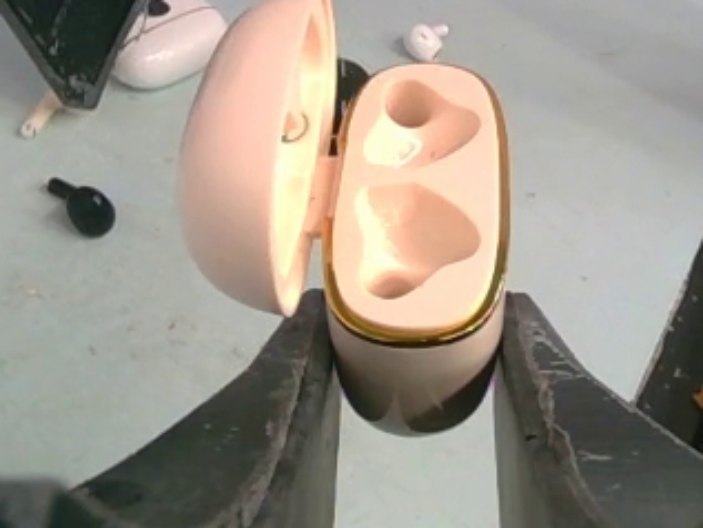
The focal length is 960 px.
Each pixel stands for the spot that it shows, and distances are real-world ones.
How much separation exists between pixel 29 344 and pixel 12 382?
0.014m

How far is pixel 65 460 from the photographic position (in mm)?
287

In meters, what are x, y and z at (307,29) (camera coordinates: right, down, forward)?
(-0.005, -0.030, 0.121)

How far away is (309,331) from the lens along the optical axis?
4.93 inches

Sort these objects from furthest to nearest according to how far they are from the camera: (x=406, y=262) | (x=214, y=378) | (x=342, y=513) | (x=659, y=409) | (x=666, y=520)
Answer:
1. (x=659, y=409)
2. (x=214, y=378)
3. (x=342, y=513)
4. (x=406, y=262)
5. (x=666, y=520)

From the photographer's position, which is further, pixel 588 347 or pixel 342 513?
pixel 588 347

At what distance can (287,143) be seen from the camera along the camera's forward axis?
112mm

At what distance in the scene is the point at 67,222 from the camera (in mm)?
340

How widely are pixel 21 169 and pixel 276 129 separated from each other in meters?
0.269

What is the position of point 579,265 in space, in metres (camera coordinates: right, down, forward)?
(0.091, 0.000, 0.371)

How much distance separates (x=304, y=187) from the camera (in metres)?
0.119

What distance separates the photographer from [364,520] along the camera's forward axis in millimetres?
290

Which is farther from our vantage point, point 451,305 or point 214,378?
point 214,378

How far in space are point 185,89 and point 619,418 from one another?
324 millimetres

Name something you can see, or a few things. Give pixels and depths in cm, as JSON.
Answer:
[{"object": "charging case", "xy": [415, 207], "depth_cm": 12.0}]

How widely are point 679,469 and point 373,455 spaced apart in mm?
228

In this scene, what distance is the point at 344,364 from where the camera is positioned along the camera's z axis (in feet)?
0.390

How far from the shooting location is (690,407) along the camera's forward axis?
0.349m
